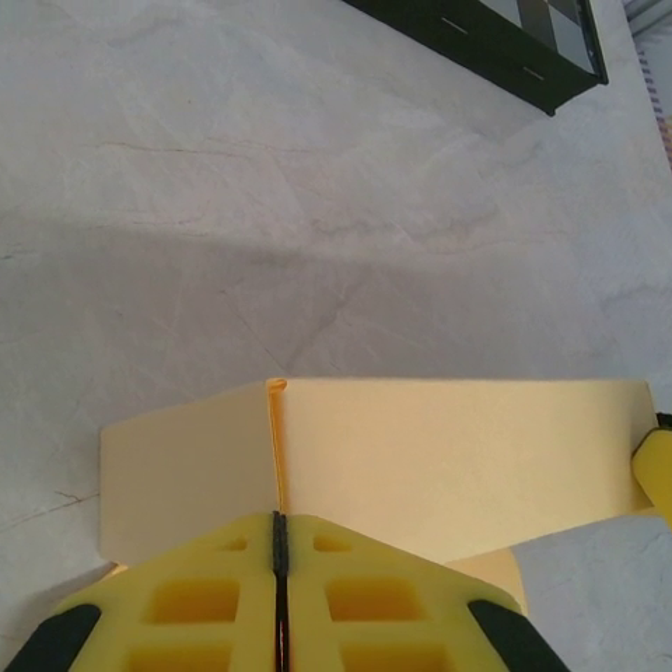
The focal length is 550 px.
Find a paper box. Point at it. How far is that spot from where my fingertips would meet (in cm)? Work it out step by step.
Where the fingertips would meet: pixel (280, 545), depth: about 9.3 cm
Paper box: pixel (454, 472), depth: about 12.2 cm
Ahead = object depth - fingertip depth = 12.2 - 9.3 = 2.9 cm
Right of the fingertips: about 3.9 cm
Down from the fingertips: about -0.5 cm
Straight-line distance = sqrt(ahead^2 + right^2 + down^2) = sqrt(2.9^2 + 3.9^2 + (-0.5)^2) = 4.9 cm
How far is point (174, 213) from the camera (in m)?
0.212
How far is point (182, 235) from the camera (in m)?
0.212
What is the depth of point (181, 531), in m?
0.127
